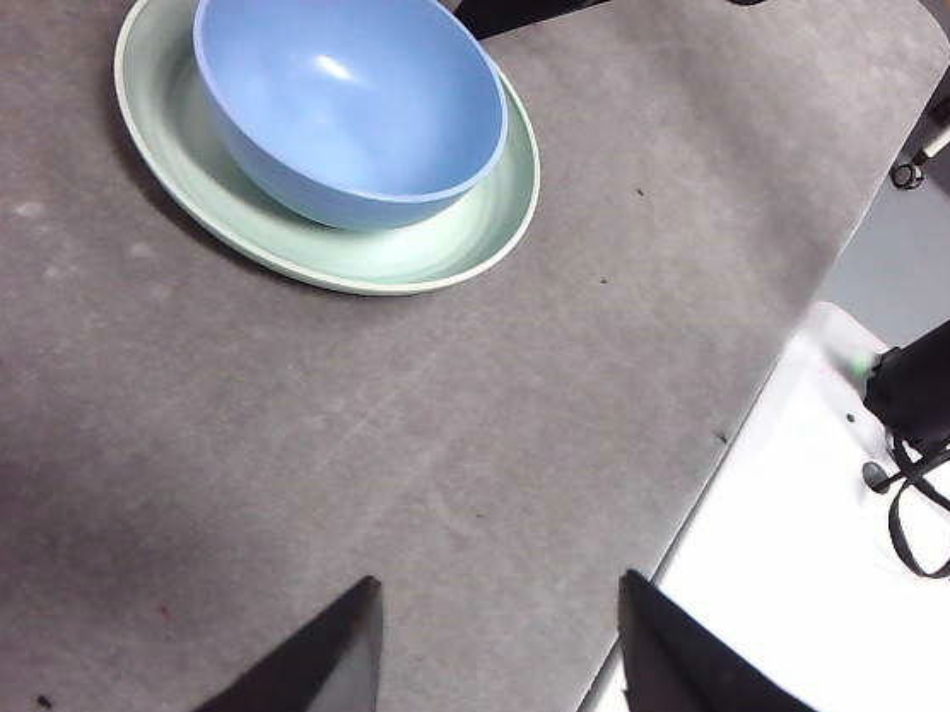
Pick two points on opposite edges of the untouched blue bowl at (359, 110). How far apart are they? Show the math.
Actual span ≈ 13.4 cm
Edge pixels: (214, 115), (506, 115)
Span in pixels = 506 − 214 = 292 px
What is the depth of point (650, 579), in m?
0.362
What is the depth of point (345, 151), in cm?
39.0
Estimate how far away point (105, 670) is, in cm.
25.7
